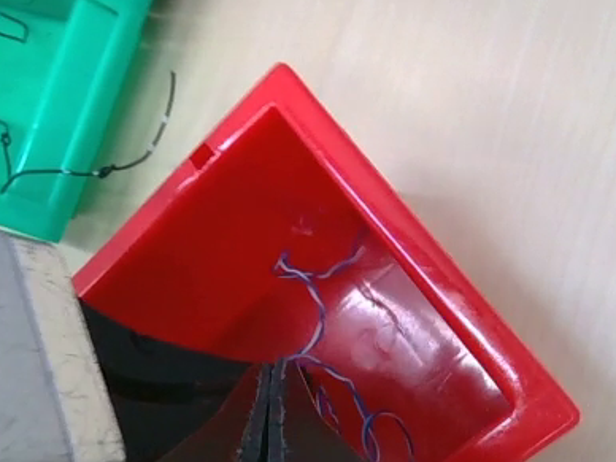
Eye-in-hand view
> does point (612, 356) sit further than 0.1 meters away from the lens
Yes.
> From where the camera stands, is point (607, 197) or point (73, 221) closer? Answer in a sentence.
That would be point (607, 197).
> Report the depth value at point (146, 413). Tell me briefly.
0.150 meters, roughly.
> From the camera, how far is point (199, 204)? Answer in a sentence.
I'd say 0.190 meters.
